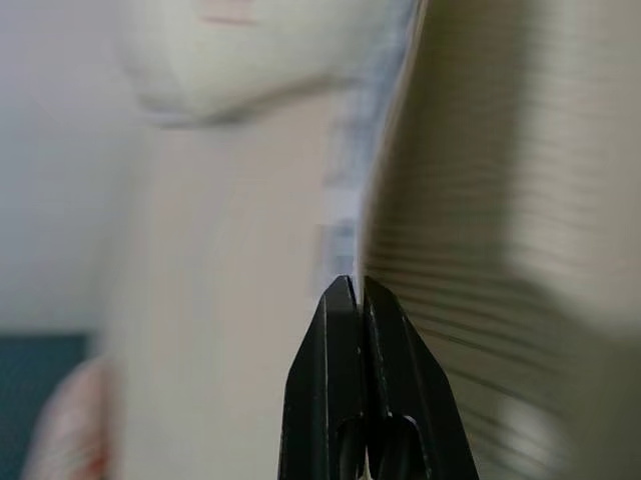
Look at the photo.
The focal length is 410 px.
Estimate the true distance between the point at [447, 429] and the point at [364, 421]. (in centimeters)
Approximately 1.3 centimeters.
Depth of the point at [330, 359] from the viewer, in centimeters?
Approximately 7.3 centimeters.
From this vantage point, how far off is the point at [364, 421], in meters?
Approximately 0.066 meters.
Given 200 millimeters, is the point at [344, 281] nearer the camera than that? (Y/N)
Y.
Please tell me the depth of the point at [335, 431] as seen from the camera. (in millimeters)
Approximately 62 millimeters.
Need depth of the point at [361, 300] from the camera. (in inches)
Approximately 3.6 inches.
